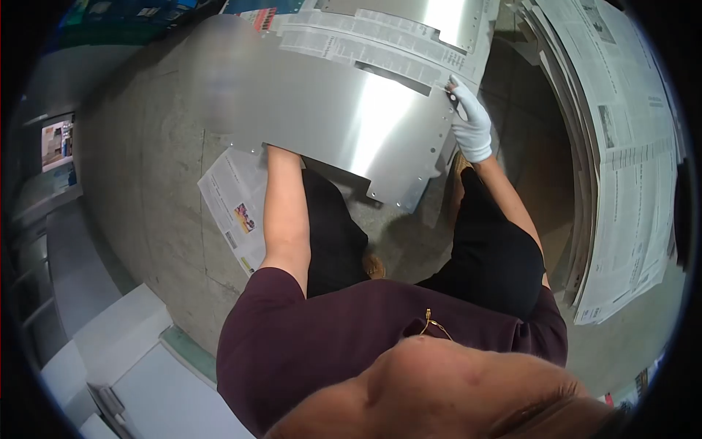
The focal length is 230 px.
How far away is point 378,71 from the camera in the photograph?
45.0 cm

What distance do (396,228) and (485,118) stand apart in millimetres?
447

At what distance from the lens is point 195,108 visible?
817 mm

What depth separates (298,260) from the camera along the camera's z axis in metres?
0.361

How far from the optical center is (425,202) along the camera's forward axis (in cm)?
64.3

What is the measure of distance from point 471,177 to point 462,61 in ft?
0.996

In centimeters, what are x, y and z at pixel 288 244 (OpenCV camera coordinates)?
(-9.9, 4.8, 36.8)

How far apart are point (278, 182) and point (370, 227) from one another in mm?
402

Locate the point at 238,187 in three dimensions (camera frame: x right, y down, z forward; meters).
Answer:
(-0.437, -0.112, 0.827)

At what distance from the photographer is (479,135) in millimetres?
319

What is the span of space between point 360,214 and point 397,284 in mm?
468

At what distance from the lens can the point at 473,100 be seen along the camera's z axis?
0.991 feet

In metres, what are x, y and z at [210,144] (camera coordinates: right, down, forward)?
(-0.602, -0.311, 0.818)

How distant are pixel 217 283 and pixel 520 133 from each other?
1.507 m

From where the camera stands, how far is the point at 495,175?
33.6 centimetres

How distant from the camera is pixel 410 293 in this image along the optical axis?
23.9 centimetres

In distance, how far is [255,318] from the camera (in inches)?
8.02
